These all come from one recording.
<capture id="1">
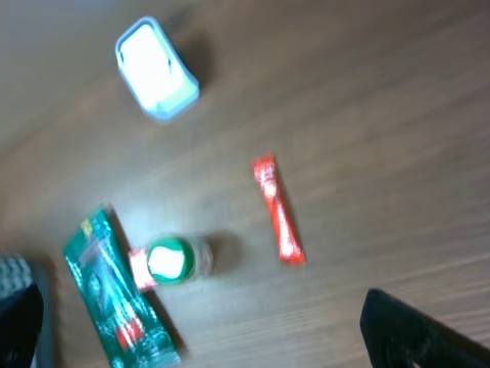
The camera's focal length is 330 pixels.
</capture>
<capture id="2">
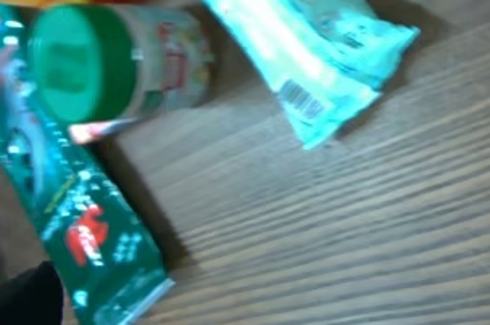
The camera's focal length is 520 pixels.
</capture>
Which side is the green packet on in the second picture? left
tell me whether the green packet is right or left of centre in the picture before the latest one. left
